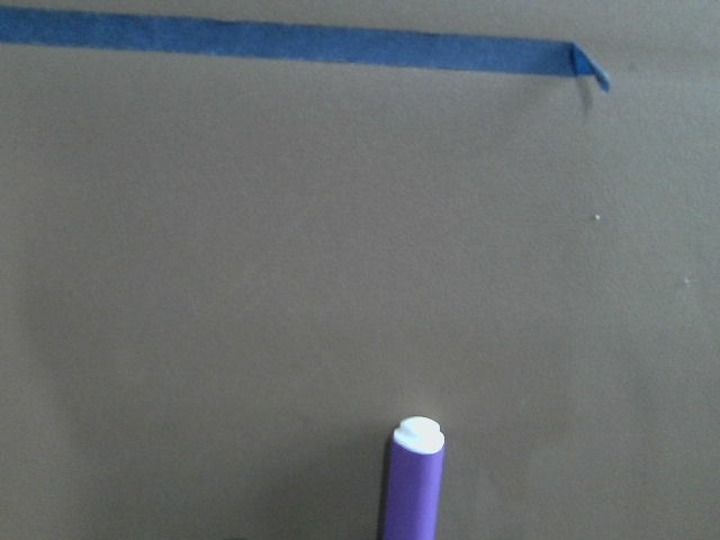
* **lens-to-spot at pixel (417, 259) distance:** 160mm.
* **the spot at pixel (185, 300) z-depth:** 158mm.
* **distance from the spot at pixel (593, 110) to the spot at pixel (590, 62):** 14mm.
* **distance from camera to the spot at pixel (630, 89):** 157mm.
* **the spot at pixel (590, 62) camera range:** 155mm.
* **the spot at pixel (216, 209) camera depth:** 156mm.
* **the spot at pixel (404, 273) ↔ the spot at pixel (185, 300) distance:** 67mm.
